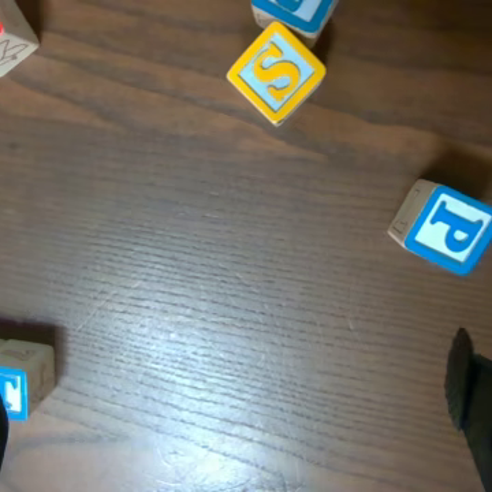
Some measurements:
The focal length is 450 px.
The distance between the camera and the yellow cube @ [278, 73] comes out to 0.18 m.
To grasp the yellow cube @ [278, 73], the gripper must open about 0.03 m.
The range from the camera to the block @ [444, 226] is 0.18 m.
